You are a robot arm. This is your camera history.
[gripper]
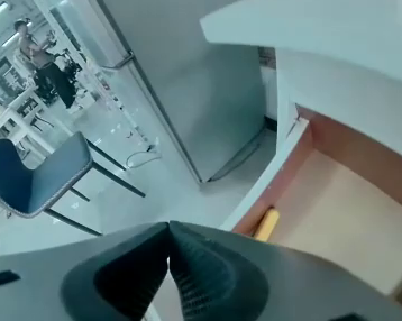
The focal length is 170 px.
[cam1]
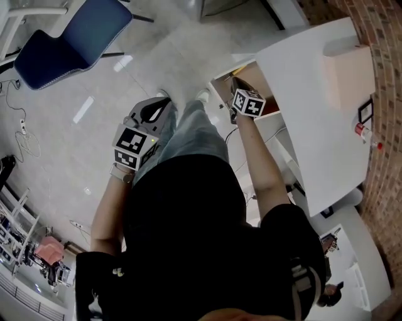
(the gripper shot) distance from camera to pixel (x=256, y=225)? around 266 millimeters
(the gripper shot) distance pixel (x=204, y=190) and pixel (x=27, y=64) around 3190 millimeters
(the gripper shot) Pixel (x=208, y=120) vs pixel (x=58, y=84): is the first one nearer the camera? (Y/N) Y
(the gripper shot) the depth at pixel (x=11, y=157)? around 565 millimeters
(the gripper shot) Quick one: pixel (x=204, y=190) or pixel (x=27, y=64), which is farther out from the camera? pixel (x=27, y=64)
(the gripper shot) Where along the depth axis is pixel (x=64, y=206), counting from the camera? around 1093 millimeters
